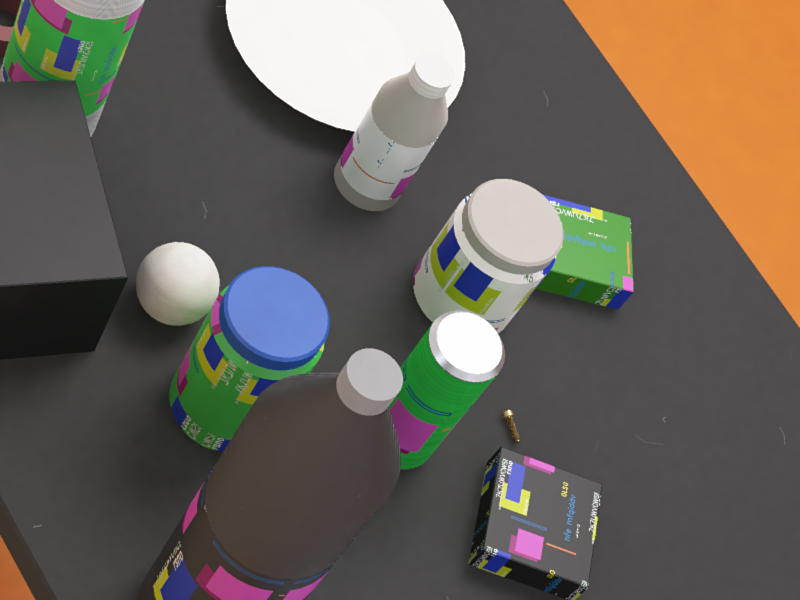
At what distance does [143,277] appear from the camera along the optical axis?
123.4 centimetres

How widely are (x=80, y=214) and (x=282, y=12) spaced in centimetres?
34.9

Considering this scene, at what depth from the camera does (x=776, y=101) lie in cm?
288.0

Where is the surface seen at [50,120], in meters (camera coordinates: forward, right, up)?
(1.202, -0.228, 0.117)

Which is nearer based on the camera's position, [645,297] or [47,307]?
[47,307]

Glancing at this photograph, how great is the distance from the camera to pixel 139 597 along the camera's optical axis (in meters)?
1.15

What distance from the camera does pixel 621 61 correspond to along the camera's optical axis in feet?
9.19

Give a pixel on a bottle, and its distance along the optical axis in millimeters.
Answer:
[395,135], 1314 millimeters

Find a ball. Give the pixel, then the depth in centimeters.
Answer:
[177,283], 122.5 centimeters

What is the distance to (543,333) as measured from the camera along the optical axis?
1384mm

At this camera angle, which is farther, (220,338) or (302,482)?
(220,338)

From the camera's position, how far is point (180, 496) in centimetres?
120.2

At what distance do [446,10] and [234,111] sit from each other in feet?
0.70

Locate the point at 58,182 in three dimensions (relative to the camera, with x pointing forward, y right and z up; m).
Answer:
(1.179, -0.219, 0.075)

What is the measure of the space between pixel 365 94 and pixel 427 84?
0.16 meters

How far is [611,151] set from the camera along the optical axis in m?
1.51

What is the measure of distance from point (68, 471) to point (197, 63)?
36.8cm

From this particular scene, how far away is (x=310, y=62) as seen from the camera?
1437 mm

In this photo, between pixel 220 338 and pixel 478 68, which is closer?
pixel 220 338
